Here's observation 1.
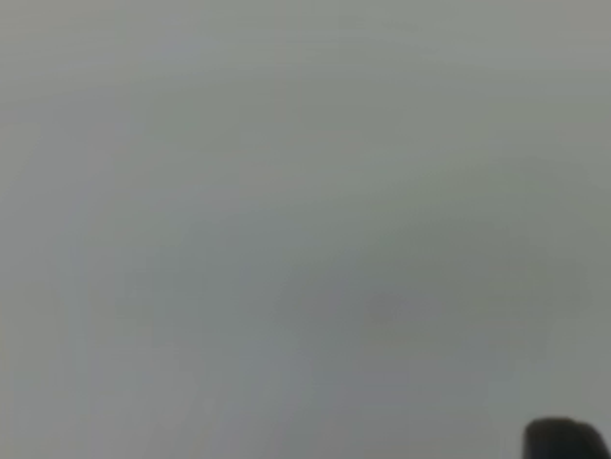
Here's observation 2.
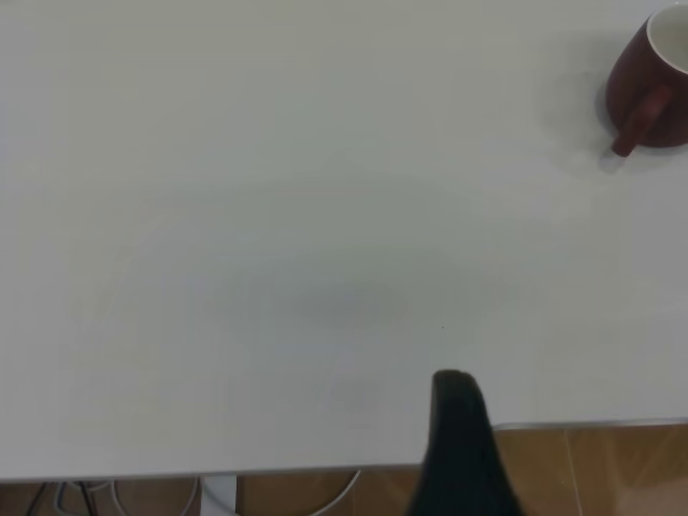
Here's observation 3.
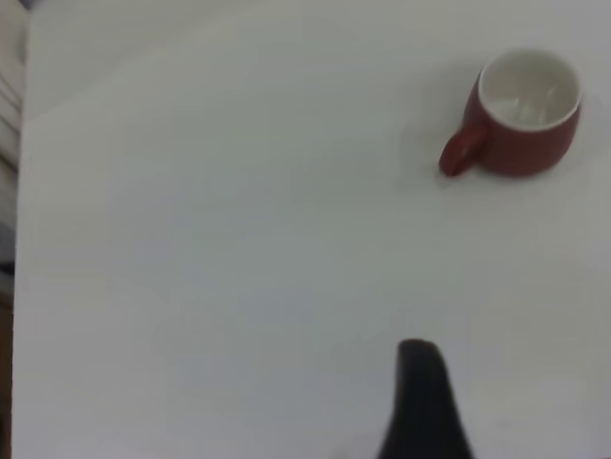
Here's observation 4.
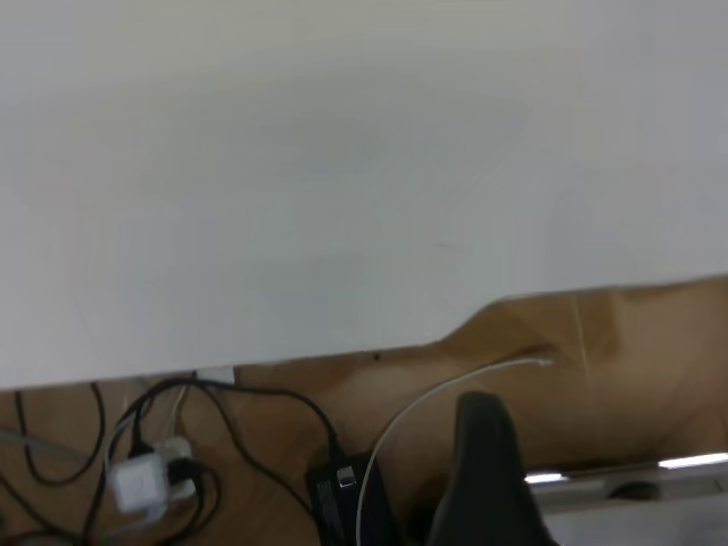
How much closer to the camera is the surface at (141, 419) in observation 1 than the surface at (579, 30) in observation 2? 13.2 cm
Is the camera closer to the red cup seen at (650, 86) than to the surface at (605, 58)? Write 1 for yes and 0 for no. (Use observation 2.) 1
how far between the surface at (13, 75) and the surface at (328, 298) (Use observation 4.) 24.6 cm
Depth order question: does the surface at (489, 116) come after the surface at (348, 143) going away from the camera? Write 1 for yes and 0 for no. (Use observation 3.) 0
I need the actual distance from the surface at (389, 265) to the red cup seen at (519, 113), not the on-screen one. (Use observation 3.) 18.4 cm
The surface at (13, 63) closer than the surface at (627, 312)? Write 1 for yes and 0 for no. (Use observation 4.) 1
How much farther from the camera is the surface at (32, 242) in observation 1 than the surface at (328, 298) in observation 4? 7.3 cm
